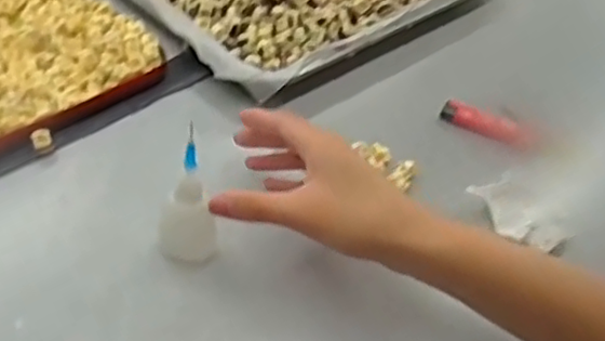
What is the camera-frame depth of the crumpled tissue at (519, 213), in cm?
47.9
